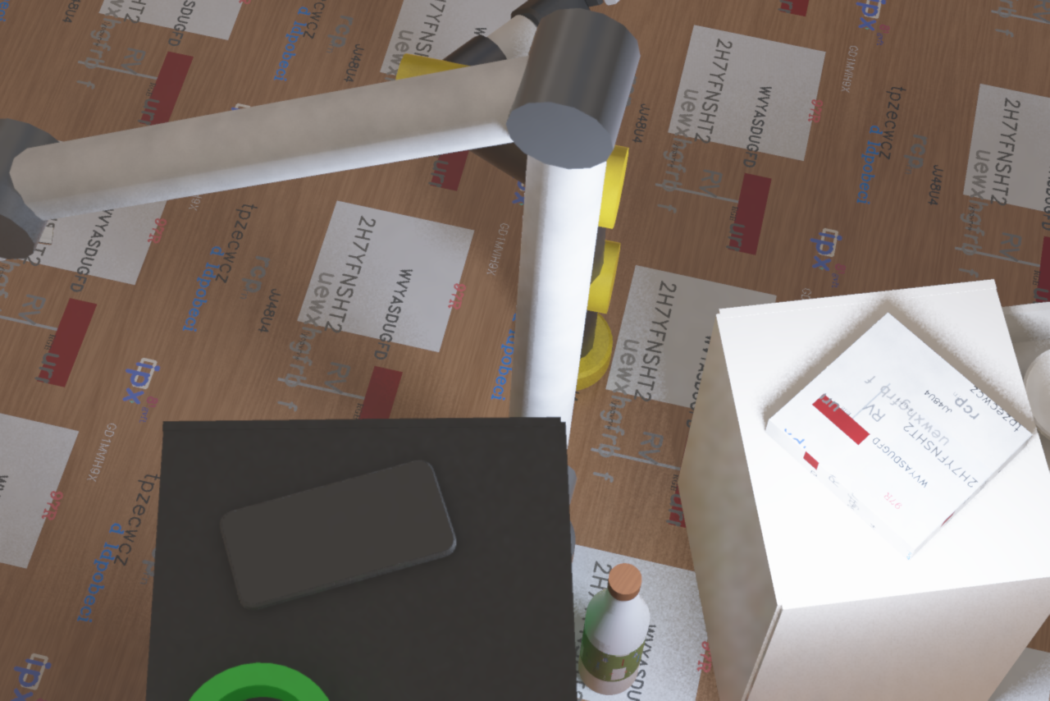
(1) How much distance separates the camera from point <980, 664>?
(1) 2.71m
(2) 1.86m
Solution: (2) 1.86m
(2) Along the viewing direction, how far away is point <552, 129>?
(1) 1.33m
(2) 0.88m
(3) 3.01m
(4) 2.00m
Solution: (1) 1.33m
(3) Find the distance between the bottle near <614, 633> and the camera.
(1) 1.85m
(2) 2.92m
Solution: (1) 1.85m
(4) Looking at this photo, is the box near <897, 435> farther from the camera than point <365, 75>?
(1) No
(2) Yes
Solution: (1) No
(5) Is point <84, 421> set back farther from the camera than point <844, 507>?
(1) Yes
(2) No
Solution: (1) Yes
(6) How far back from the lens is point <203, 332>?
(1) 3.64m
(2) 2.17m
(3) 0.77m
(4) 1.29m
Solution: (2) 2.17m
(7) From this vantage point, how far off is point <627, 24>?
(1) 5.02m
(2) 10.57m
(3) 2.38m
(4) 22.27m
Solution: (3) 2.38m
